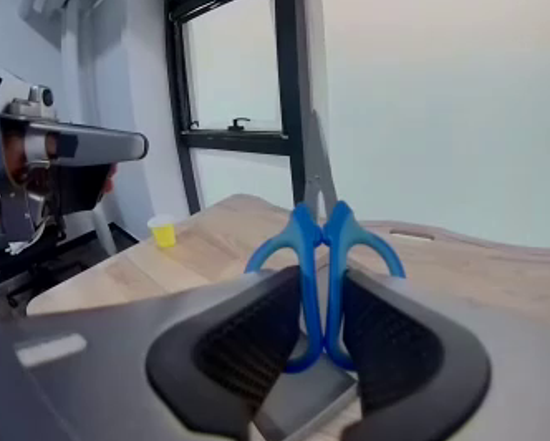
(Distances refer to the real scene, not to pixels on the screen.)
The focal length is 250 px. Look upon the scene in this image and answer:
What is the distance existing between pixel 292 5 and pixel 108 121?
5.195 feet

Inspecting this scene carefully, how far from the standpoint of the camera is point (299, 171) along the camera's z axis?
108.8 cm

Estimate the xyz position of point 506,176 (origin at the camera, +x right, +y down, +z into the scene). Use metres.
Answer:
(0.833, -0.110, 0.673)

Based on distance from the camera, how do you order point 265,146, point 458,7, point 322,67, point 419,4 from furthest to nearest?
point 265,146
point 322,67
point 419,4
point 458,7

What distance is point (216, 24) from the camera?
109.8cm

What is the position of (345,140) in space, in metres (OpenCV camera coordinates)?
(0.297, -0.336, 0.994)

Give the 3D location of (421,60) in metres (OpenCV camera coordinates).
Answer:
(0.512, -0.548, 0.659)

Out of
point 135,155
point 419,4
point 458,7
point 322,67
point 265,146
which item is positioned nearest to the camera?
point 135,155

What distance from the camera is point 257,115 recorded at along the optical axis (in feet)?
4.009

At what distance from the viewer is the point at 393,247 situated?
605 millimetres

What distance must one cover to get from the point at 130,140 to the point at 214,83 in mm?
1311

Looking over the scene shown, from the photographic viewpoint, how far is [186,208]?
1788mm

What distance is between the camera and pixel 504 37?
0.451 m

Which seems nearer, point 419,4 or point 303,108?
point 419,4

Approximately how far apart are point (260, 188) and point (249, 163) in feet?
0.490

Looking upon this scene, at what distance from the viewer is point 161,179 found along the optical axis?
1.581 metres

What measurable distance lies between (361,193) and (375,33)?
26.68 inches

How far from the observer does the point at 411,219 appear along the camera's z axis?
98.6cm

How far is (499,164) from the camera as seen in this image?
0.670 m

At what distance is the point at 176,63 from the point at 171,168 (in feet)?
2.182

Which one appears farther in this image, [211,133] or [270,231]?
[211,133]

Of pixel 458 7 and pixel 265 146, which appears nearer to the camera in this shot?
pixel 458 7

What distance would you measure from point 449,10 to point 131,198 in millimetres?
2169
